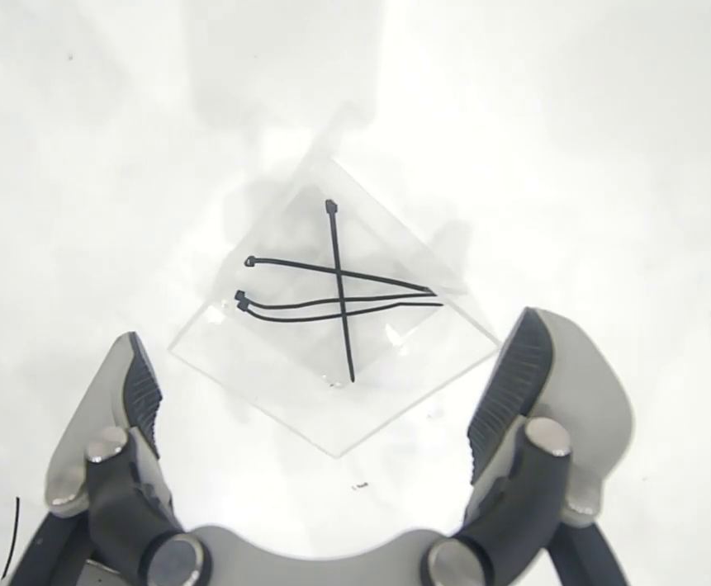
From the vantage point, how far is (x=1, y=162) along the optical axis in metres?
0.144

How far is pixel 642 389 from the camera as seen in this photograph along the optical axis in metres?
0.195

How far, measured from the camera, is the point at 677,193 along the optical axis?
152mm

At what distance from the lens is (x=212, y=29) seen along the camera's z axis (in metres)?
0.126

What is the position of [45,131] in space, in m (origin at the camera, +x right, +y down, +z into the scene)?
(-0.126, -0.065, 0.139)

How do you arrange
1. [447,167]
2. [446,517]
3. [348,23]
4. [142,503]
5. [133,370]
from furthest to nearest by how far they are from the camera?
[446,517]
[447,167]
[348,23]
[133,370]
[142,503]

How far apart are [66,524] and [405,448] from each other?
0.182 m

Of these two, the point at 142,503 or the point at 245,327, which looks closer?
the point at 142,503

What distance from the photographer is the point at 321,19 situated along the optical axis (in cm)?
12.5

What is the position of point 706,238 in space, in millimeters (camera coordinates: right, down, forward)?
(135, -21, 160)

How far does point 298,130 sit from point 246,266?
0.062 metres

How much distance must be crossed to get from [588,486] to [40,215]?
218mm

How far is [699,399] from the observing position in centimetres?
19.7

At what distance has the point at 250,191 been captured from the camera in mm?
150

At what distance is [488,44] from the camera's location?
0.130 metres

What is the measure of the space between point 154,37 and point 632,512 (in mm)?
348

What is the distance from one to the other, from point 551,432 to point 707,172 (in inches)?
5.23

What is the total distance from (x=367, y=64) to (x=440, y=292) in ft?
0.310

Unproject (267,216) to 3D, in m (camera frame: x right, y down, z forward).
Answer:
(-0.039, -0.032, 0.155)

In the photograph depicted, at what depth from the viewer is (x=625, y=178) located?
0.489ft

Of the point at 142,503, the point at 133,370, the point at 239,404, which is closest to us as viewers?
the point at 142,503

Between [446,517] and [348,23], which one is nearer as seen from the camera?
[348,23]

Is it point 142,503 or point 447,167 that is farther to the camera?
point 447,167
